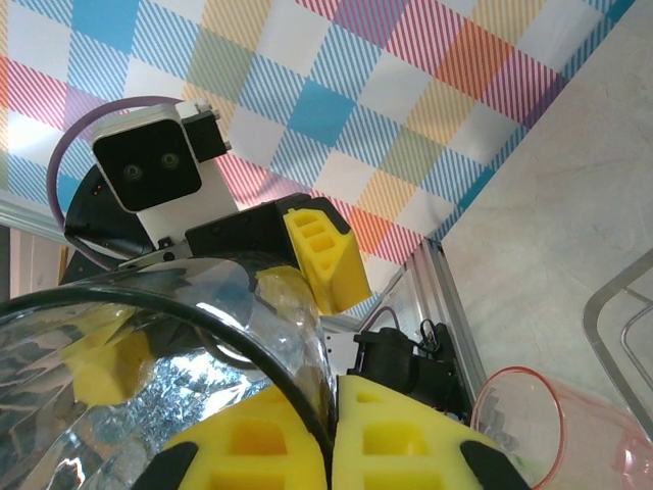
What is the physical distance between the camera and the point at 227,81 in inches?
24.73

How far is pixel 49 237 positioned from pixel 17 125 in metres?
0.217

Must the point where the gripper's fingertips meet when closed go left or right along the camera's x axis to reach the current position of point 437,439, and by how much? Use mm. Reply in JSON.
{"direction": "right", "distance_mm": 17}

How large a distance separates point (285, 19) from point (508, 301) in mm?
501

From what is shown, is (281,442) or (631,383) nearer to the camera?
(281,442)

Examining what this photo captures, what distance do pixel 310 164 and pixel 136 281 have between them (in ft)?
2.146

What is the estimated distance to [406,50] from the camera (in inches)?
23.51

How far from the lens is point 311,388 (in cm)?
7.1

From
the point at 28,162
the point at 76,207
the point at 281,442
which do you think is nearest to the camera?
the point at 281,442

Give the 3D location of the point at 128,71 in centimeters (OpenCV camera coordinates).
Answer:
(-30.5, -27.4, 62.6)

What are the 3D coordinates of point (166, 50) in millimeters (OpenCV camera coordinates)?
(-236, -298, 605)

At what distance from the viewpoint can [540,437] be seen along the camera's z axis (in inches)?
15.93

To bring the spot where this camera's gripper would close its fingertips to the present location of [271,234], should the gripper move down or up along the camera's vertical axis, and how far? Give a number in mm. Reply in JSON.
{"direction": "up", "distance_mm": 42}

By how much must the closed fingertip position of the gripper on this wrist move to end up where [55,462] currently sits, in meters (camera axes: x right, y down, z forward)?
(-0.068, 0.019, 0.006)

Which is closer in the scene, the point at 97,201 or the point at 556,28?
the point at 97,201

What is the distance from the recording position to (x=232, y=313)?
0.230 ft

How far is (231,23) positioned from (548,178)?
497mm

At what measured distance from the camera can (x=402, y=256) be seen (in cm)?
83.4

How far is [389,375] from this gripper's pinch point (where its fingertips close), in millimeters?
439

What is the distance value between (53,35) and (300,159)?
0.417 metres

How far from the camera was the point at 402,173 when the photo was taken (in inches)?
28.26

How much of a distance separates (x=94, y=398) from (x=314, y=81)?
60.1 centimetres

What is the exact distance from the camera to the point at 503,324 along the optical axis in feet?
1.688

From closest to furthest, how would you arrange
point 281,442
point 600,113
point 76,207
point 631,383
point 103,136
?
point 281,442
point 103,136
point 76,207
point 631,383
point 600,113

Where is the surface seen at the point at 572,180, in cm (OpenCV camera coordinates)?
(31.1, -8.2, 49.2)

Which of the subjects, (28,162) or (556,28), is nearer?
(556,28)

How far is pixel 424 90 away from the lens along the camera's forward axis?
0.631 m
